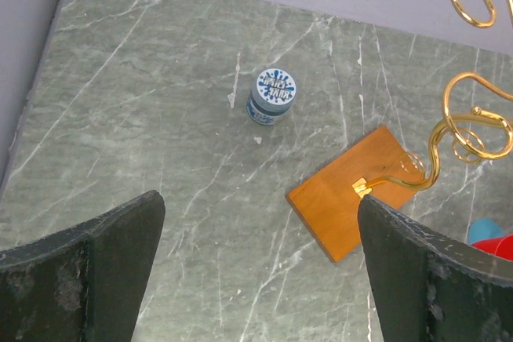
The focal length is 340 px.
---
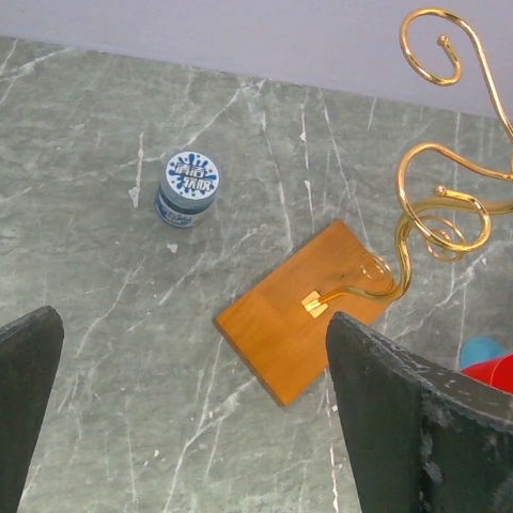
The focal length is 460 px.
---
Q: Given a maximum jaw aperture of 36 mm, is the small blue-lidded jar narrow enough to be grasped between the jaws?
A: No
